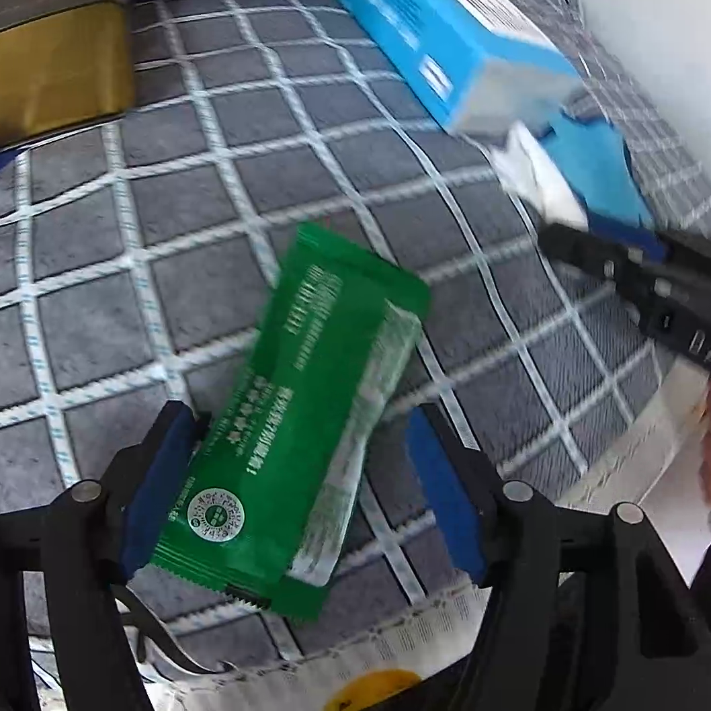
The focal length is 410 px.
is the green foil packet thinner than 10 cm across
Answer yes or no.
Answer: Yes
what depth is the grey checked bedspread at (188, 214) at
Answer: 14.5 cm from the camera.
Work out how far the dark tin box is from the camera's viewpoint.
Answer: 10.7 cm or so.
